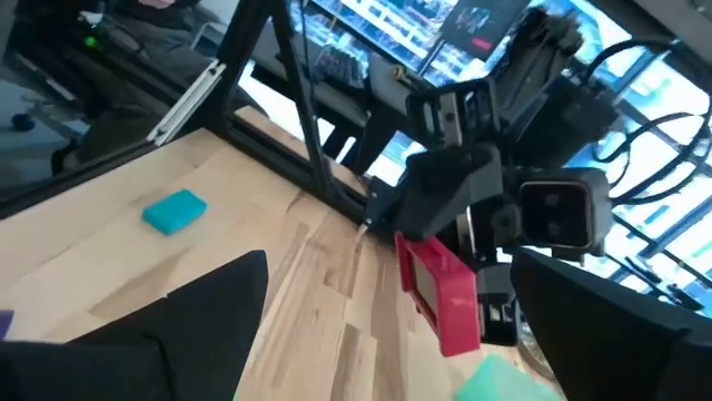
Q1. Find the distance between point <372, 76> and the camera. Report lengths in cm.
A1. 100.3

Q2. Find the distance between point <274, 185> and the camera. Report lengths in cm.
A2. 56.6

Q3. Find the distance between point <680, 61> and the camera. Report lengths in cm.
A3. 174.6

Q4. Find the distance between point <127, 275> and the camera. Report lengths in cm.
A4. 31.6

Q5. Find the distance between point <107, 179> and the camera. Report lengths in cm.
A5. 38.7

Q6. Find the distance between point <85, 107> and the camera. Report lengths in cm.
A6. 100.8

